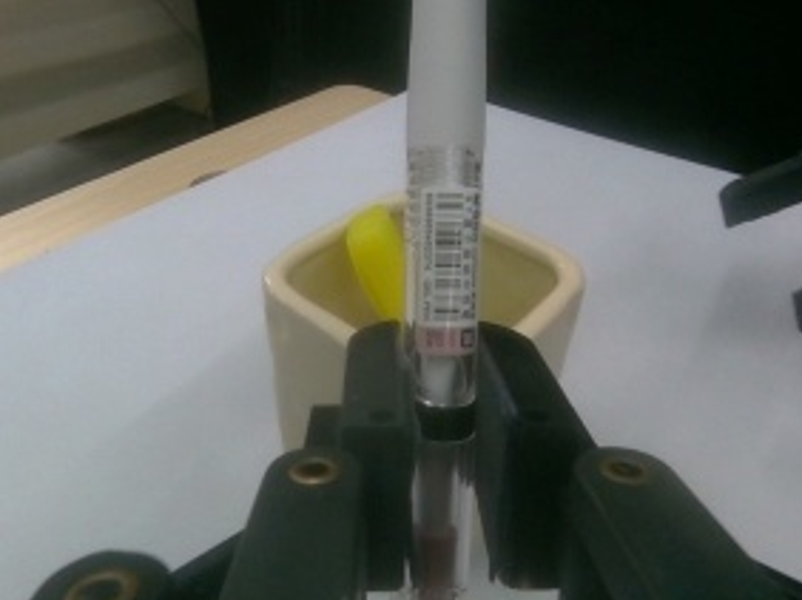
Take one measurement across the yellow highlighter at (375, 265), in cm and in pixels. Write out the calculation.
Real size ≈ 3.4 cm
Edge pixels: (375, 206), (375, 311)
Size in the image = 311 - 206 = 105 px
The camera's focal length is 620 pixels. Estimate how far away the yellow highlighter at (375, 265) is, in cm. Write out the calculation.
Distance = focal length · real size / size in the image = 620 · 3.4 / 105 = 20.1 cm
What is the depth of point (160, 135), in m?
2.003
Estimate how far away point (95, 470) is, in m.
0.260
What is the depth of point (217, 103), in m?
1.587
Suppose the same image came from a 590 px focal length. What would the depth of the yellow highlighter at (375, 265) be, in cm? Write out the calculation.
Distance = focal length · real size / size in the image = 590 · 3.4 / 105 = 19.1 cm
